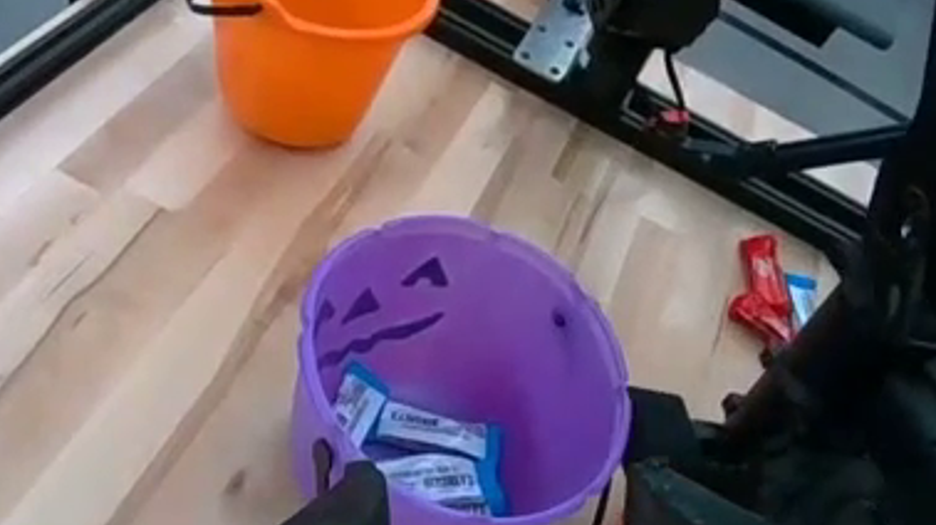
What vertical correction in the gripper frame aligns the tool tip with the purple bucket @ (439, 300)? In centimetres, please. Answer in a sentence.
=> The up/down offset of the purple bucket @ (439, 300) from the tool axis, in gripper coordinates, is 7.9 cm down.
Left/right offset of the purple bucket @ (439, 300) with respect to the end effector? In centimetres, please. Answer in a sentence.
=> The horizontal offset in the image from the tool tip to the purple bucket is 1.0 cm to the left.
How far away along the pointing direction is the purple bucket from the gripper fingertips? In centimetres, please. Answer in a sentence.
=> The approach depth from the fingertips to the purple bucket is about 37.4 cm.
